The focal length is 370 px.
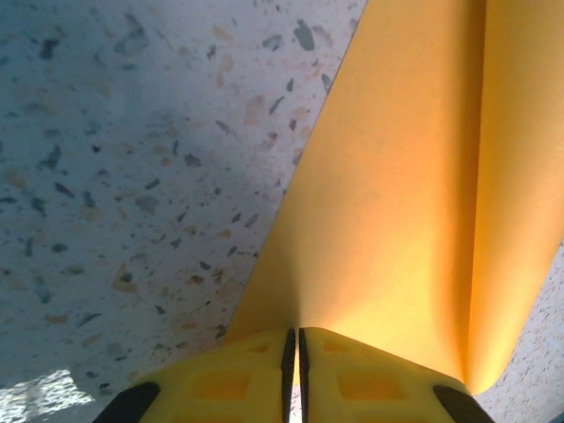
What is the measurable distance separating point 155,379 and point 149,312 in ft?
0.039

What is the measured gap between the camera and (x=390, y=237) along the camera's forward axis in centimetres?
9.3

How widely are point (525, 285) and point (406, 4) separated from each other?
0.281 ft

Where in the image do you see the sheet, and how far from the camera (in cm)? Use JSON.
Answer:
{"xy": [404, 190], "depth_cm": 8.8}

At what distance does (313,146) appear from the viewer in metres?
0.071

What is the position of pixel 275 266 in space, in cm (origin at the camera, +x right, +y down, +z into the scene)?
(-0.1, 1.2, 8.0)

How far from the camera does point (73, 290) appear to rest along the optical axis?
0.061m

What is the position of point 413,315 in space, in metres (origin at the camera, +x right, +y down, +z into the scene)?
(0.041, 0.033, 0.115)

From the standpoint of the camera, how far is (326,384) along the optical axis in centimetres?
6.2

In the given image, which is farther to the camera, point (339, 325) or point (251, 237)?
point (339, 325)

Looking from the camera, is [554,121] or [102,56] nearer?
[102,56]

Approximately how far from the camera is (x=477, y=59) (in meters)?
0.080

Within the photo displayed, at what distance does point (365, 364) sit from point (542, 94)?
0.064m

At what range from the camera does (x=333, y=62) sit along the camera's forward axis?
66 millimetres

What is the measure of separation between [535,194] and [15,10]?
4.05 inches

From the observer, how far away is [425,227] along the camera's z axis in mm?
98

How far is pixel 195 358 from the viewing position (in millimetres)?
71

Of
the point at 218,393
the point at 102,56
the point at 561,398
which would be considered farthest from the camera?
the point at 561,398
